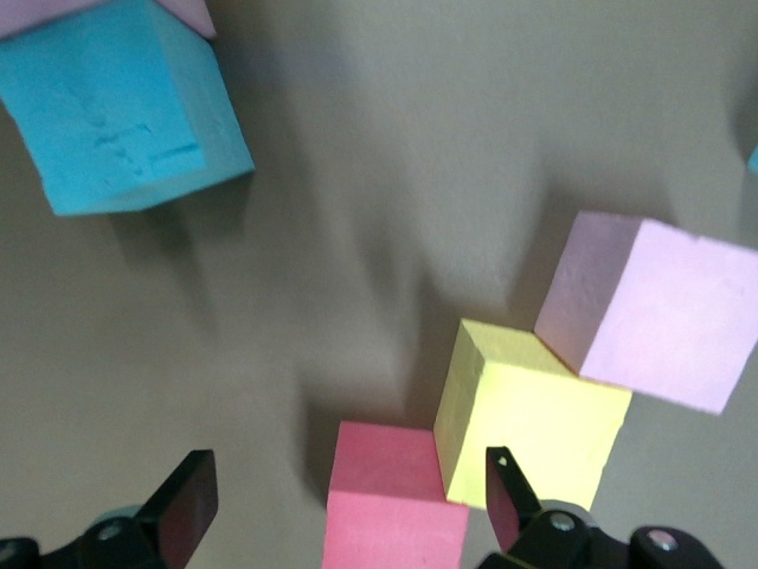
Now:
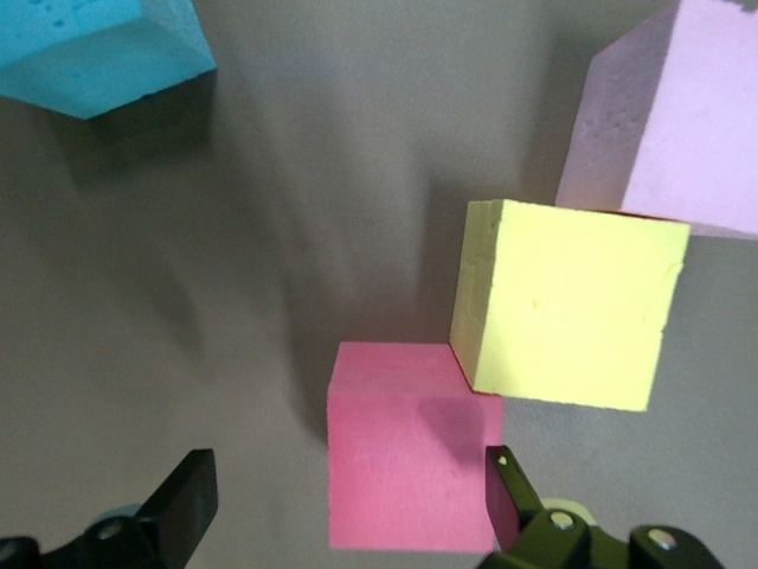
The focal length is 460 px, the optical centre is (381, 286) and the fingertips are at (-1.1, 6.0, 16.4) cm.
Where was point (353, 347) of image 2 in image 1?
[351, 430]
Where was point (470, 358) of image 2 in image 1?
[447, 465]
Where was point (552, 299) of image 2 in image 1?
[516, 437]
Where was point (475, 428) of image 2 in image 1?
[444, 530]
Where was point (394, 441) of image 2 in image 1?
[379, 531]
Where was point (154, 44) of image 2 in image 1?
[209, 172]
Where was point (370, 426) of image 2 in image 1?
[360, 518]
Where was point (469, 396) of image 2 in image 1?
[442, 504]
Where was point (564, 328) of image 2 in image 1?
[524, 459]
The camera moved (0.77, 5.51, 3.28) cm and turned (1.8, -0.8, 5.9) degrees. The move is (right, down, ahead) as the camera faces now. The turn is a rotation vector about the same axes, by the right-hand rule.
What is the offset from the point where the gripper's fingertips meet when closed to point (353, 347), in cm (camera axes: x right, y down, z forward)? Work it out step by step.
Match in image 1: (351, 430)
Lens distortion: small
Without the rotation = (351, 430) rotated by (-1.8, 0.8, -5.9) degrees = (373, 448)
Shift in y = 448 − 347 = 101 px
Pixels from centre = 448 − 286 = 162 px
Depth = (focal length × move down − pixels from centre × move ahead) / shift = (460 × 5.51 − 162 × 3.28) / 101 = (2534.6 − 531.36) / 101 = 2003.24 / 101 = 19.8 cm
Right of the camera = (x − centre x) × depth / focal length = (353 − 381) × 19.8 / 460 = -1.2 cm
Down from the camera = (y − centre y) × depth / focal length = (347 − 286) × 19.8 / 460 = 2.6 cm
From the fingertips = (right, down, depth) − fingertips = (-1.2, 2.6, 19.8) − (-1.1, 6.0, 16.4) = (-0.1, -3.4, 3.4) cm
Would the fingertips close on that exact spot? no
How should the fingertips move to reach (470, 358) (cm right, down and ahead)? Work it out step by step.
Match in image 1: (447, 465)
Lens distortion: small
Without the rotation = (447, 465) rotated by (-1.8, 0.8, -5.9) degrees = (474, 474)
Shift in y = 474 − 358 = 116 px
Pixels from centre = 474 − 286 = 188 px
Depth = (focal length × move down − pixels from centre × move ahead) / shift = (460 × 5.51 − 188 × 3.28) / 116 = (2534.6 − 616.64) / 116 = 1917.96 / 116 = 16.5 cm
Right of the camera = (x − centre x) × depth / focal length = (470 − 381) × 16.5 / 460 = 3.2 cm
Down from the camera = (y − centre y) × depth / focal length = (358 − 286) × 16.5 / 460 = 2.6 cm
From the fingertips = (right, down, depth) − fingertips = (3.2, 2.6, 16.5) − (-1.1, 6.0, 16.4) = (4.3, -3.4, 0.1) cm
Would the fingertips close on that exact spot? no
